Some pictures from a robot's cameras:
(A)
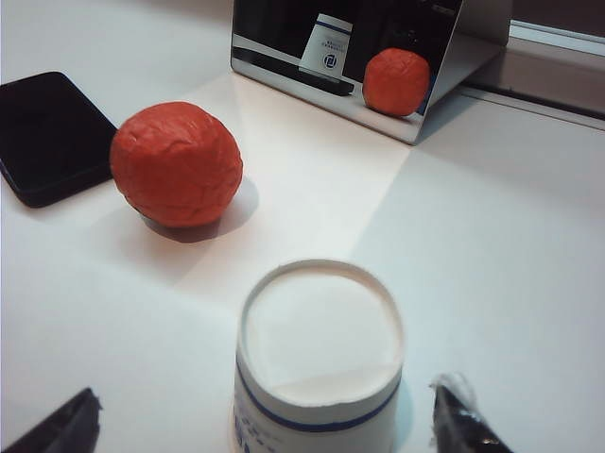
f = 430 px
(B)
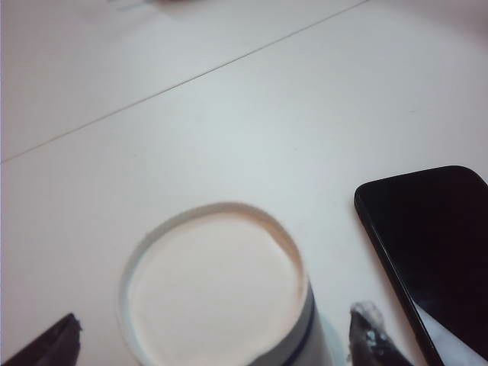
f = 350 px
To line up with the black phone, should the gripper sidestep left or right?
right

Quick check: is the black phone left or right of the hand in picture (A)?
left

